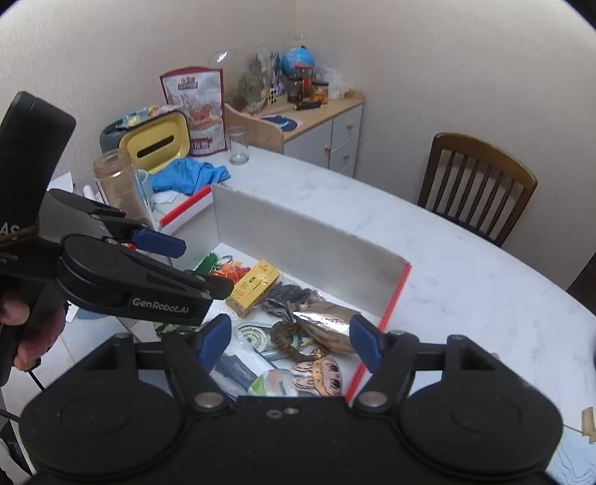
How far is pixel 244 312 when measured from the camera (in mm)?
333

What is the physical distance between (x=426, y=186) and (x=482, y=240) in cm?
62.2

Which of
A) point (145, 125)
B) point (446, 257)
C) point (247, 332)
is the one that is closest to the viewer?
point (247, 332)

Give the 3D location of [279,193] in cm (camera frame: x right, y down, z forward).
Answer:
(-2.8, -12.2, 54.2)

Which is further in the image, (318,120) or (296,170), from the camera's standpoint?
(318,120)

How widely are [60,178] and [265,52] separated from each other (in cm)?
83.0

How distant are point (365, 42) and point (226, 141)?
0.770 meters

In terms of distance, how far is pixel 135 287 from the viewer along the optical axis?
111mm

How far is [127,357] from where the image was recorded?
69 millimetres

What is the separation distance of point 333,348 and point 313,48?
1205 mm

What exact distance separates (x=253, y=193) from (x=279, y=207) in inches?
8.99

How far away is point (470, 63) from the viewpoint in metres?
0.669

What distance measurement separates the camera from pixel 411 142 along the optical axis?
102.8 cm

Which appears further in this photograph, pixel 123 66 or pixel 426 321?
pixel 123 66

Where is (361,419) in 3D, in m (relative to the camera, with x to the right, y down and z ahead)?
(0.015, 0.035, 0.051)

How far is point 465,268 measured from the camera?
41.0 cm

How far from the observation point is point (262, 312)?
0.353 m

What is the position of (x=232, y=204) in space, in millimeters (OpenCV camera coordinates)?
(-84, -70, 370)

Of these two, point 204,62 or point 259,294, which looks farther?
point 204,62

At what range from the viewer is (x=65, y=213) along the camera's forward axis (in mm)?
128

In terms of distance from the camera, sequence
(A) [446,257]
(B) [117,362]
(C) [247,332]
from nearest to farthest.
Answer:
(B) [117,362], (C) [247,332], (A) [446,257]

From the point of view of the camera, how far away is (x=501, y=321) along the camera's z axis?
336mm

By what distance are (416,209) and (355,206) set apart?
13.1 centimetres
